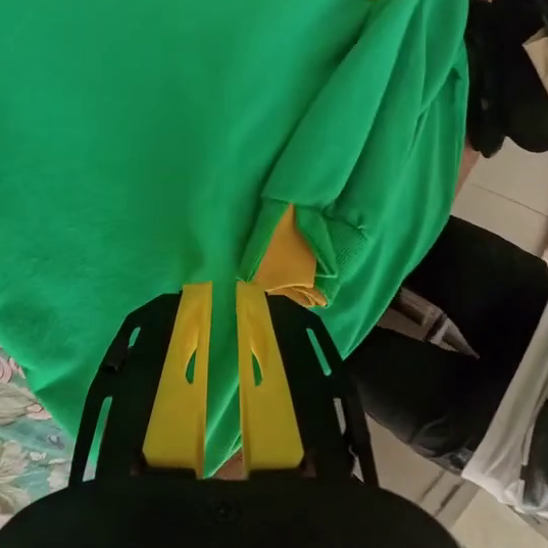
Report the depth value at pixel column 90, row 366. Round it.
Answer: It's 16 cm away.
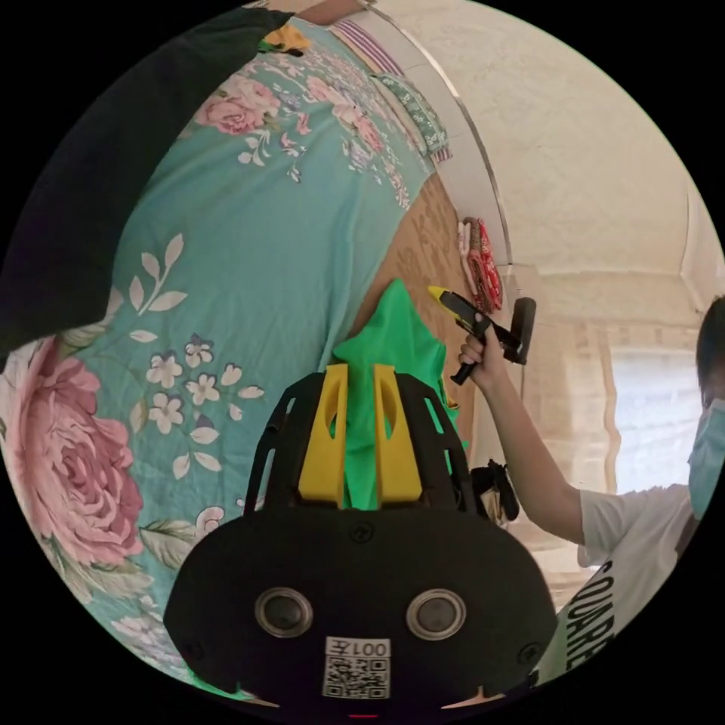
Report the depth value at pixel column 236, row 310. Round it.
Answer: It's 14 cm away.
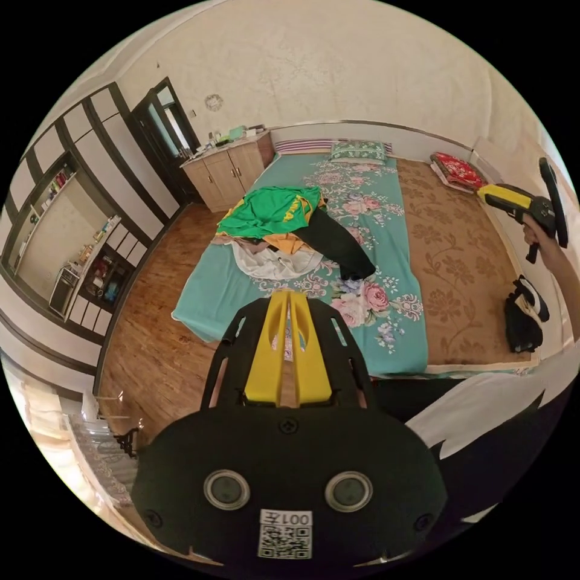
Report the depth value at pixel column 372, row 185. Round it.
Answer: It's 108 cm away.
